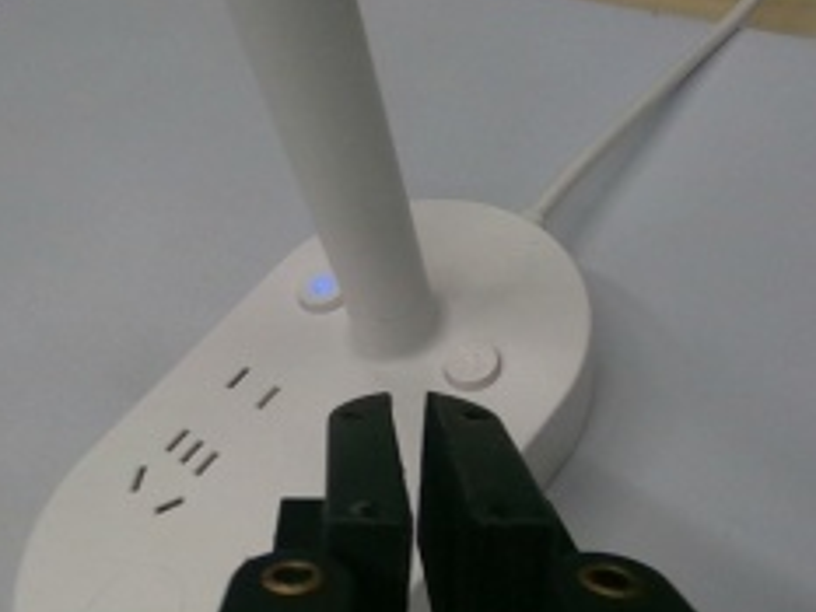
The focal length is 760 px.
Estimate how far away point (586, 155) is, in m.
0.249
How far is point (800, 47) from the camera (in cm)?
26.3
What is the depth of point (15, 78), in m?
0.423
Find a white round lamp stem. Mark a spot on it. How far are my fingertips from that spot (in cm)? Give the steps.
Where the fingertips would meet: at (388, 442), depth ≈ 11.2 cm
White round lamp stem: at (299, 26), depth ≈ 12.9 cm
Forward = object depth - fingertip depth = 12.9 - 11.2 = 1.7 cm
Right of the fingertips ≈ -1.4 cm
Down from the fingertips ≈ -7.0 cm
Total distance = √(forward² + right² + down²) = √(1.7² + (-1.4)² + (-7.0)²) = 7.3 cm
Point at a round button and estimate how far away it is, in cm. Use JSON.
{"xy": [471, 368], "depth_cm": 19.1}
